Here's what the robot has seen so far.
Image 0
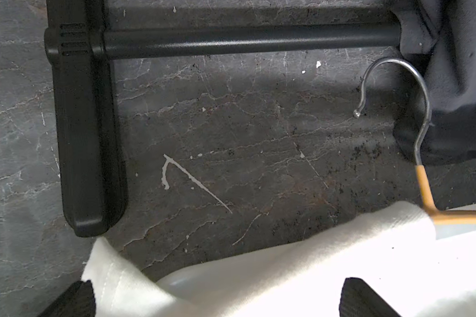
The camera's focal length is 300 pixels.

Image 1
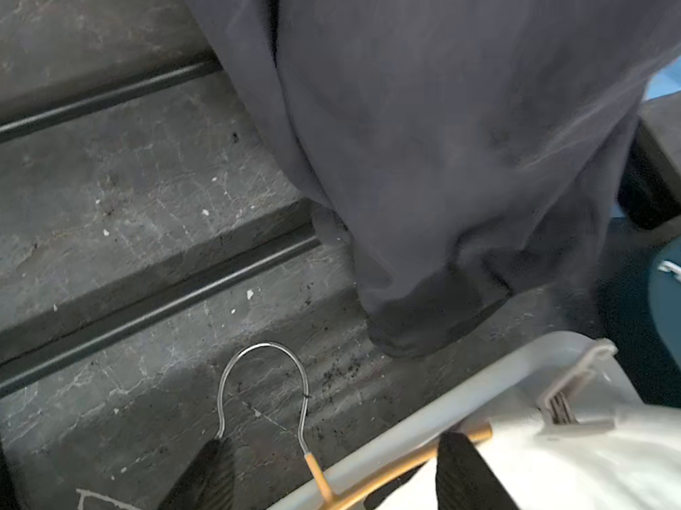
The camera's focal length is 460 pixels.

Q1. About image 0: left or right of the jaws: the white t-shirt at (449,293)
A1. I'd say right.

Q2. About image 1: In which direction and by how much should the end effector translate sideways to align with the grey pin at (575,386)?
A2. About 12.0 centimeters right.

